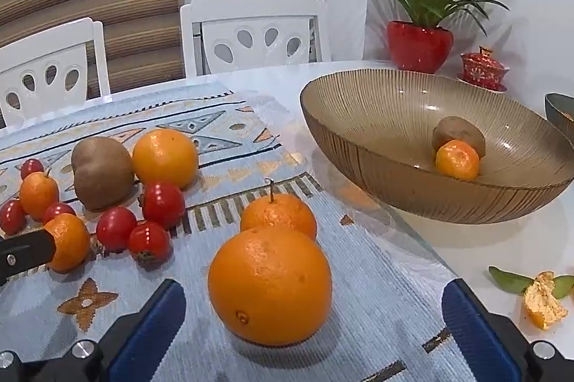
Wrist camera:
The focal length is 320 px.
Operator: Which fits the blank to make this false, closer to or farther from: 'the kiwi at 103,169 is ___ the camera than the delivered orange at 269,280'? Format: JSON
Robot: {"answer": "closer to"}
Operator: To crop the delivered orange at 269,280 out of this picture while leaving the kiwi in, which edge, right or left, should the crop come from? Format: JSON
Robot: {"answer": "right"}
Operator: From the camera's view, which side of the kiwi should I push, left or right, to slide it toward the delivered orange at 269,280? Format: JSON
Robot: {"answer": "left"}
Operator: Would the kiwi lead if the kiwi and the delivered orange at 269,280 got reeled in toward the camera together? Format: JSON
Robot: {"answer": "no"}
